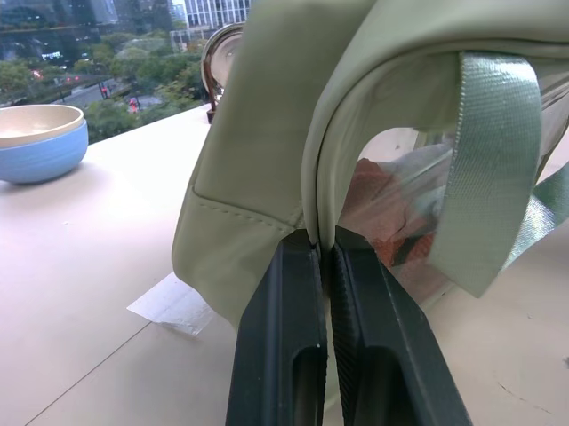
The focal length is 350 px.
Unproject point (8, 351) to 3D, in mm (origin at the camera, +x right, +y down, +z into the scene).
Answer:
(-175, 87, 218)

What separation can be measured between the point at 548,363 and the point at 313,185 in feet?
0.539

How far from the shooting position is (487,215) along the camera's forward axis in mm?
79

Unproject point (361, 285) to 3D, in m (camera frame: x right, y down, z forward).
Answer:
(0.015, 0.014, 0.069)

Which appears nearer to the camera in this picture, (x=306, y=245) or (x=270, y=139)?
(x=306, y=245)

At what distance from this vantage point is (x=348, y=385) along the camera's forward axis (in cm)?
6.7

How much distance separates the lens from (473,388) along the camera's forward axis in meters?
0.158

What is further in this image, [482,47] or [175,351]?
[175,351]

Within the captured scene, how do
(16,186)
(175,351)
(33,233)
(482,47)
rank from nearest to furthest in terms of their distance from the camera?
1. (482,47)
2. (175,351)
3. (33,233)
4. (16,186)

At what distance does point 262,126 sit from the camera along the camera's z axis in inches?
4.25

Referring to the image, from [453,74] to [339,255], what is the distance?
0.046m

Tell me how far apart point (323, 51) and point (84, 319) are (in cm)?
23.0

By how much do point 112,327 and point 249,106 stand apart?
7.27 inches

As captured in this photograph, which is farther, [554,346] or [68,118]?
[68,118]

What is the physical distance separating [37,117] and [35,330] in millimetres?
398

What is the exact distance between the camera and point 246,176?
11.6 cm

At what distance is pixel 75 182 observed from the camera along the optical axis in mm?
444

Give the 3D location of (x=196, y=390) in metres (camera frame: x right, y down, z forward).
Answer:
(-0.045, 0.090, 0.177)

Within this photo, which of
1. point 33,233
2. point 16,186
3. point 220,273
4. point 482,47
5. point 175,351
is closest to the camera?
point 482,47

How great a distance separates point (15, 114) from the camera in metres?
0.488

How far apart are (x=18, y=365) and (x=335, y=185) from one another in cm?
23.4

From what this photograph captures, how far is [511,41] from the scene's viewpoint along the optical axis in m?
0.070

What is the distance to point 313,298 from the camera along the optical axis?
6.7 cm
